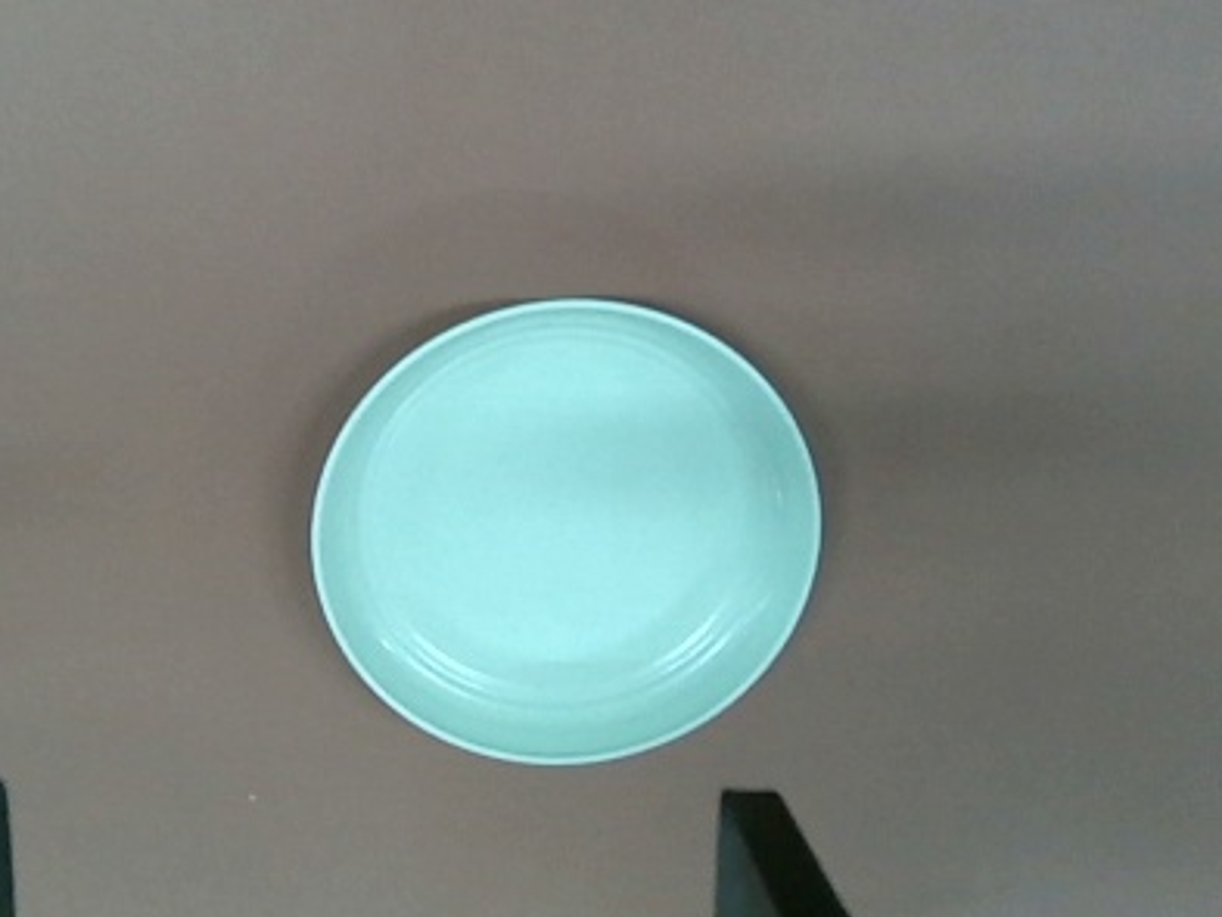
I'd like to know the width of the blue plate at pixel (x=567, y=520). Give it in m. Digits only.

0.198

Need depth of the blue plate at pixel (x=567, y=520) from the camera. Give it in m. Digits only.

0.489

